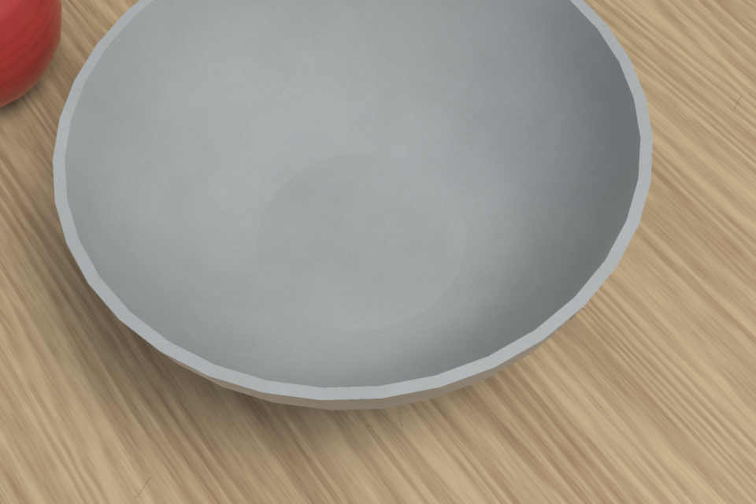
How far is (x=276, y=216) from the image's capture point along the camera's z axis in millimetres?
344

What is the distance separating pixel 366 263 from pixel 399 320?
21 mm

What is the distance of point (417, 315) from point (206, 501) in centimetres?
7.5

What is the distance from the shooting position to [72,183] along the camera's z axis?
0.970 ft

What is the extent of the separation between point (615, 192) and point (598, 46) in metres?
0.04

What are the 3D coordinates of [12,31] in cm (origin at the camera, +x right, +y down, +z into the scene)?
(-10.5, -6.3, 34.1)

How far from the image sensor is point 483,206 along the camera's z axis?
0.34 meters

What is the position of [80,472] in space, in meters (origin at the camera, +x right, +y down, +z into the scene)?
(-0.077, 0.057, 0.309)

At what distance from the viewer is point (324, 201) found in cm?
34.7

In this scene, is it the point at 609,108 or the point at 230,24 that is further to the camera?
the point at 230,24

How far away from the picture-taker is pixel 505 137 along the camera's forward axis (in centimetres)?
34.4

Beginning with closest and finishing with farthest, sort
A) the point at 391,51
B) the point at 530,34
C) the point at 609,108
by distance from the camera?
the point at 609,108 < the point at 530,34 < the point at 391,51

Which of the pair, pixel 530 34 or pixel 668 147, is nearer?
pixel 530 34

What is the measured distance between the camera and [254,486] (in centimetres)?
30.5

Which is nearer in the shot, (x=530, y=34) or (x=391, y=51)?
(x=530, y=34)

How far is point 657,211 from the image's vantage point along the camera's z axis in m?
0.34

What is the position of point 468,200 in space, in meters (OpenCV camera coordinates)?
(0.026, -0.015, 0.344)

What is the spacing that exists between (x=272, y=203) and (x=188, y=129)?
0.03 metres

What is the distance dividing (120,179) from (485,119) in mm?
106

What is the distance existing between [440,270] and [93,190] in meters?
0.10

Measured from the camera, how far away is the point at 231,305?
0.33 m

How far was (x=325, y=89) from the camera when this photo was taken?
1.174 feet

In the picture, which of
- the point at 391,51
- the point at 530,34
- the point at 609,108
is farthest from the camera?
the point at 391,51
